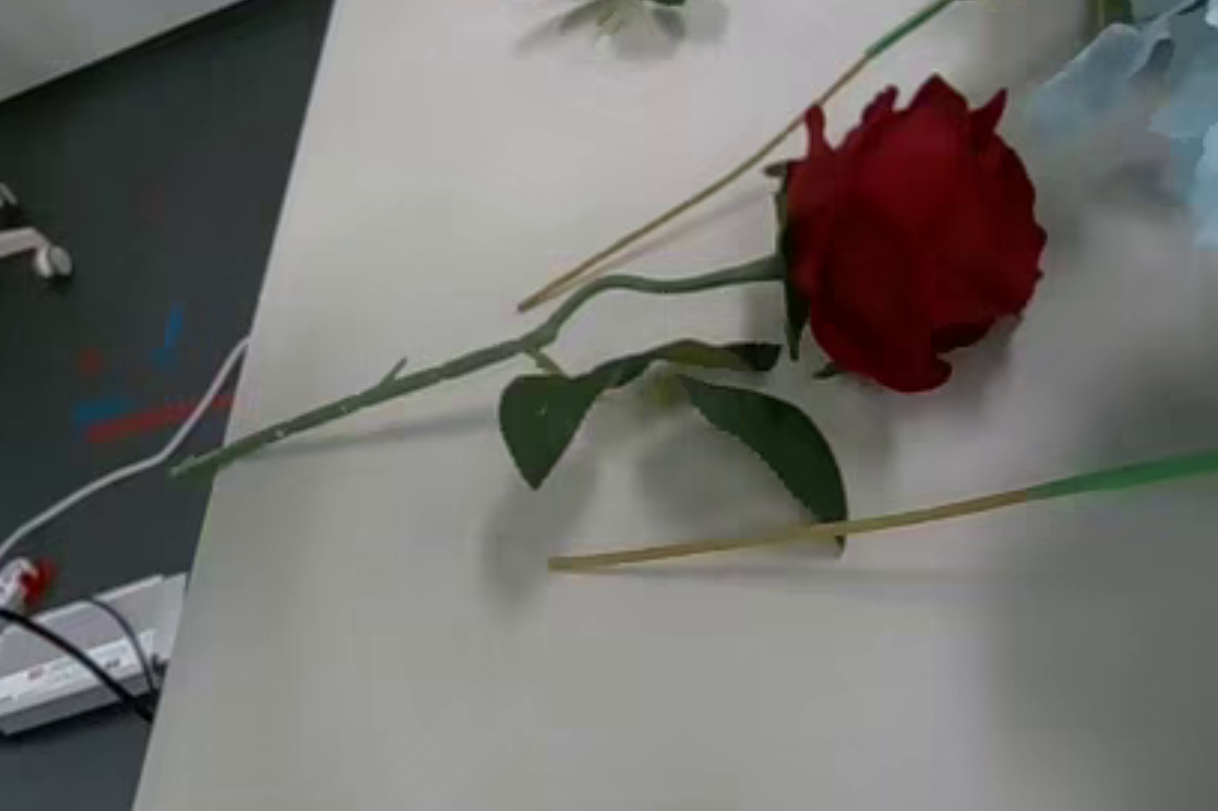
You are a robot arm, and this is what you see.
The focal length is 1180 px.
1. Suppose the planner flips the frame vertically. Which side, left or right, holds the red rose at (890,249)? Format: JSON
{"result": "right"}
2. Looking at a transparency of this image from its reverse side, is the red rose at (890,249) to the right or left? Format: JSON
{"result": "left"}
